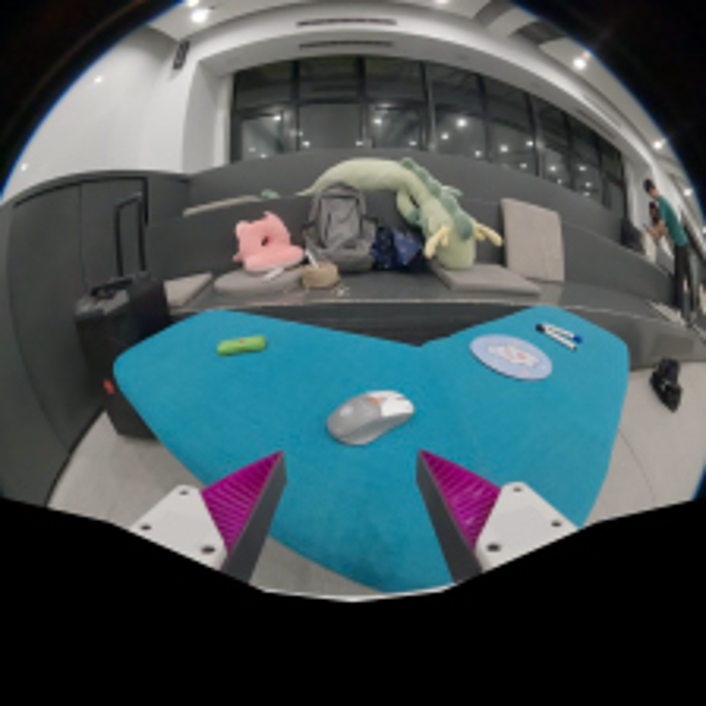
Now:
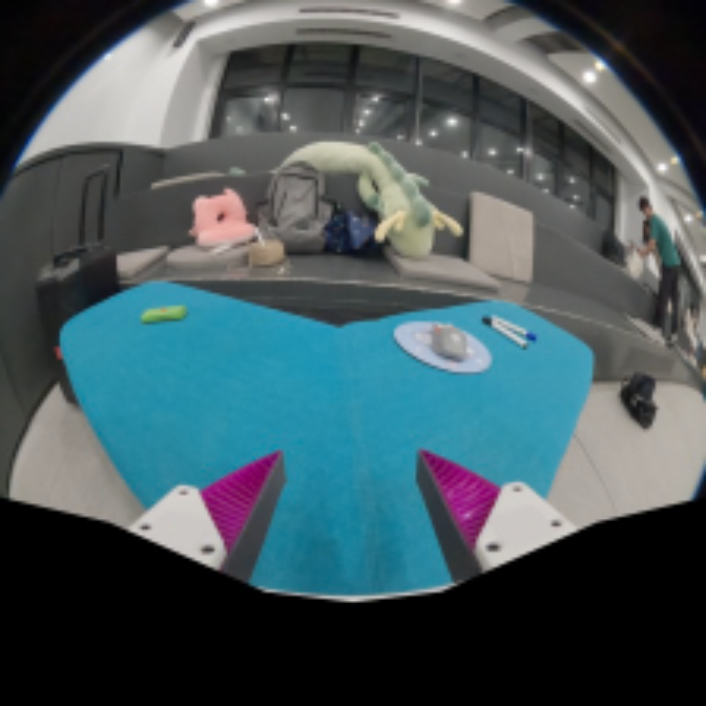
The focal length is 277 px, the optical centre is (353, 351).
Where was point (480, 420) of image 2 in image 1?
[555, 419]
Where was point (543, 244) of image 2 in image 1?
[571, 242]
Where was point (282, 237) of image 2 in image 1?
[333, 259]
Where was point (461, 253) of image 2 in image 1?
[499, 260]
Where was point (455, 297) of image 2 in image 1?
[505, 306]
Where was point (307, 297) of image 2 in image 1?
[371, 318]
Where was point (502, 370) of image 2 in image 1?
[560, 374]
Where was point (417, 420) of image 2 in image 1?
[512, 425]
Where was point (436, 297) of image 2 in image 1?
[488, 308]
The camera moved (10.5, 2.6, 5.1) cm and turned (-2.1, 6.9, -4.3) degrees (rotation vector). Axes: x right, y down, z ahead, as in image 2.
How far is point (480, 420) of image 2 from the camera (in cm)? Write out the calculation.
Match in image 1: (555, 419)
Lens distortion: too large to triangulate
Estimated depth ≈ 34.1 cm
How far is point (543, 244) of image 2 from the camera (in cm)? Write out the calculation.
Match in image 1: (571, 242)
Lens distortion: too large to triangulate
Estimated depth ≈ 138.1 cm
